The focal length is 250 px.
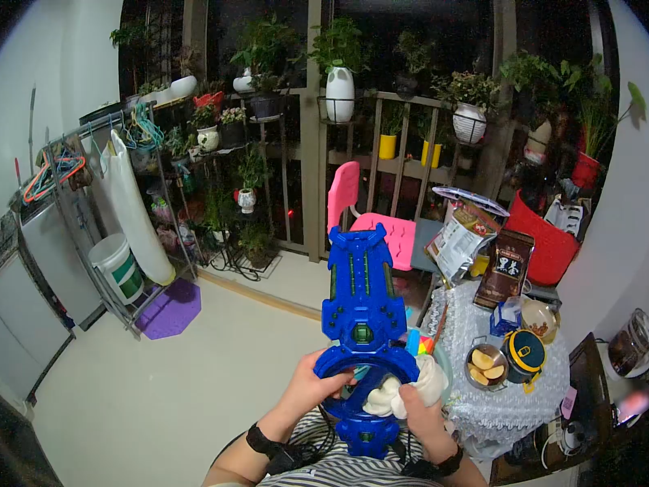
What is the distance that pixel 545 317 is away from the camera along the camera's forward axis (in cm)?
61.1

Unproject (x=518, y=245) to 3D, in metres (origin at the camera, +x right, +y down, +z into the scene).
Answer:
(0.671, 0.006, 0.674)

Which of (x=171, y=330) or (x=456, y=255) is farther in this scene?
(x=171, y=330)

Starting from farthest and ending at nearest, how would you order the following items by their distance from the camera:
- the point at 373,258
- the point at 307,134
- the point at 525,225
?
the point at 307,134 → the point at 525,225 → the point at 373,258

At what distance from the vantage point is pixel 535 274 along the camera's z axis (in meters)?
0.773

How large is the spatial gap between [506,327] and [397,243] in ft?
2.101

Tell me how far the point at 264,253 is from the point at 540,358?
1486 millimetres

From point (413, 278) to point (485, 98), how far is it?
1033mm

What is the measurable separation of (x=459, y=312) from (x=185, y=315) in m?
1.505

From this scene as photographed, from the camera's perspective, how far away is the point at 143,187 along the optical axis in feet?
4.987

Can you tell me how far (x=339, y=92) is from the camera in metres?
0.897

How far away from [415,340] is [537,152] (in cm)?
90.3

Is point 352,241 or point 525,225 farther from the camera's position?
point 525,225

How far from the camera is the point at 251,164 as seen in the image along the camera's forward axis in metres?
1.211

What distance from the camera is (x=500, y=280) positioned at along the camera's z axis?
0.666 metres

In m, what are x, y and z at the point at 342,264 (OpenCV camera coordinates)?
(0.020, 0.023, 0.280)

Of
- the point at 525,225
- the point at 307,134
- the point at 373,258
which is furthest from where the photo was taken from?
the point at 307,134

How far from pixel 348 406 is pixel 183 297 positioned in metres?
1.531

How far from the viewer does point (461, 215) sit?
833 millimetres

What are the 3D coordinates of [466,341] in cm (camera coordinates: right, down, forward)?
(41.2, 28.6, 60.0)

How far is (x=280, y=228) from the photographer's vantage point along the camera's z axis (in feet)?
5.456

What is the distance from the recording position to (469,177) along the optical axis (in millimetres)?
1047
